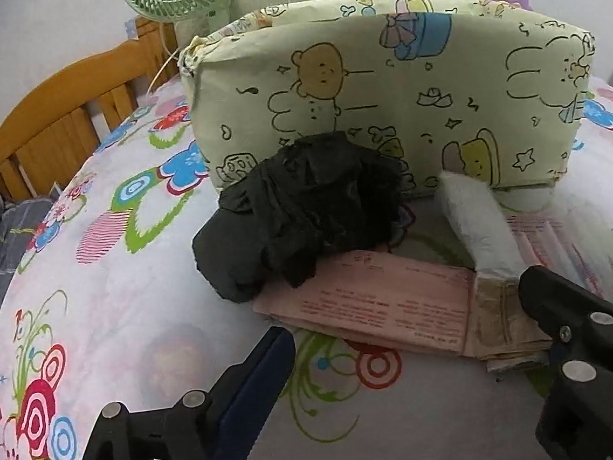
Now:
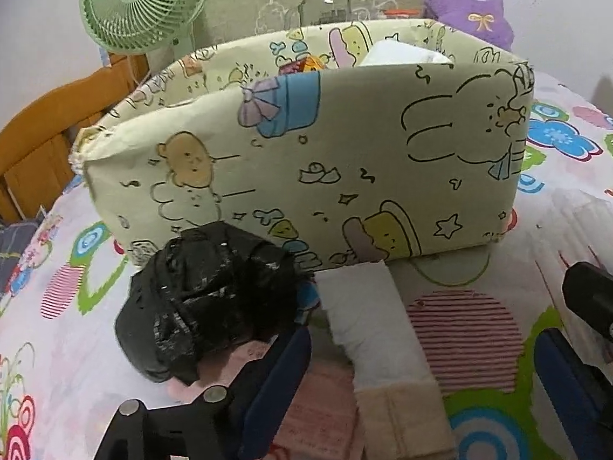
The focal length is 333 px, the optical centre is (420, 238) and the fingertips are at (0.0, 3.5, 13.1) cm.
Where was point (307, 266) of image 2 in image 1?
[403, 188]
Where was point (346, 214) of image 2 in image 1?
[449, 138]
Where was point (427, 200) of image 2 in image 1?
[513, 133]
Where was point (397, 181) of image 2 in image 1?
[494, 112]
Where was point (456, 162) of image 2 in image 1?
[538, 102]
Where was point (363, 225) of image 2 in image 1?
[460, 150]
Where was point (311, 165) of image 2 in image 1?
[430, 90]
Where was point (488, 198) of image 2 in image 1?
[556, 138]
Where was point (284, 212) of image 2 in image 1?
[397, 130]
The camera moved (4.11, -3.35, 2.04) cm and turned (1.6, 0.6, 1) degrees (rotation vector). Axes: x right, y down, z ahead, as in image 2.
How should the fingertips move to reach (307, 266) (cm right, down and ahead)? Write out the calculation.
Same point in image 1: (403, 188)
Lens distortion: small
With the camera's turn undone = (403, 188) rotated by (-1.6, -0.6, -1) degrees = (399, 198)
Shift in x = 399 - 307 = 92 px
Pixels from centre = 399 - 420 = -21 px
Depth = (focal length × move right - pixels from centre × move ahead) / shift = (333 × 4.11 - (-21) × 2.04) / 92 = (1368.63 - (-42.84)) / 92 = 1411.47 / 92 = 15.3 cm
Right of the camera ≈ -5.4 cm
Down from the camera ≈ 1.4 cm
From the fingertips = (right, down, depth) - fingertips = (-5.4, 1.4, 15.3) - (0.0, 3.5, 13.1) = (-5.4, -2.1, 2.2) cm
If I closed now, would that point be between the fingertips? no
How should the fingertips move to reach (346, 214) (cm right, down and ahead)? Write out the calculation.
Same point in image 1: (449, 138)
Lens distortion: small
With the camera's turn undone = (449, 138) rotated by (-1.6, -0.6, -1) degrees = (444, 148)
Shift in x = 444 - 346 = 98 px
Pixels from centre = 444 - 420 = 24 px
Depth = (focal length × move right - pixels from centre × move ahead) / shift = (333 × 4.11 - 24 × 2.04) / 98 = (1368.63 - 48.96) / 98 = 1319.67 / 98 = 13.5 cm
Right of the camera = (x - centre x) × depth / focal length = (346 - 420) × 13.5 / 333 = -3.0 cm
Down from the camera = (y - centre y) × depth / focal length = (214 - 238) × 13.5 / 333 = -1.0 cm
From the fingertips = (right, down, depth) - fingertips = (-3.0, -1.0, 13.5) - (0.0, 3.5, 13.1) = (-3.0, -4.5, 0.4) cm
If I closed now, would that point be between the fingertips? no
